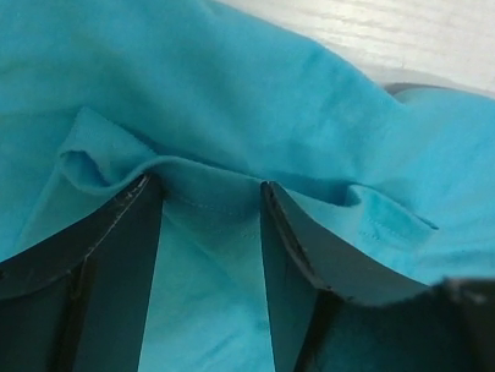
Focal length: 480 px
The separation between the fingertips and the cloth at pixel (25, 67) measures 0.064 m.
